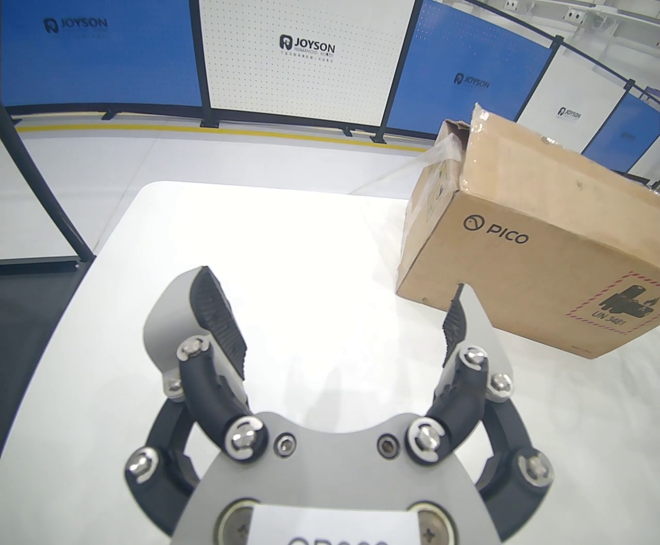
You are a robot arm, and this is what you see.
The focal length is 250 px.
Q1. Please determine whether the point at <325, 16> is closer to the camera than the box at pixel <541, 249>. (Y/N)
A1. N

